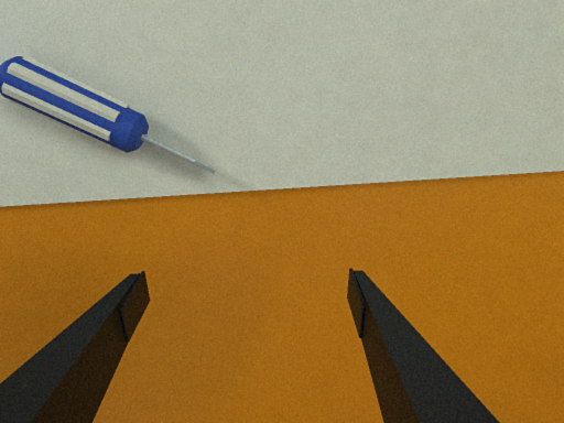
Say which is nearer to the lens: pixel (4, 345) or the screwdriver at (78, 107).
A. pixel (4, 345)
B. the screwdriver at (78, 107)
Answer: B.
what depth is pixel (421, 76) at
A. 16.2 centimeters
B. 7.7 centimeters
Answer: A.
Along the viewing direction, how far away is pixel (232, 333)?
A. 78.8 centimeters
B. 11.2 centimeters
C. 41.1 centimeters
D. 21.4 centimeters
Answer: D.
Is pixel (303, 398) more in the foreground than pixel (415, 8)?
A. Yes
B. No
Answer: B.
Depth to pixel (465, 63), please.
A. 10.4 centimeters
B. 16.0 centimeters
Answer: B.
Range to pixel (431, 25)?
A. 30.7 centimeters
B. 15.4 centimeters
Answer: B.
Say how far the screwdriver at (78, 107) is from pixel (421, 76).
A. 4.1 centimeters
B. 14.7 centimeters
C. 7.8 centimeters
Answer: B.
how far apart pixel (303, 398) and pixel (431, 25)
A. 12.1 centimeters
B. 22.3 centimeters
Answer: B.
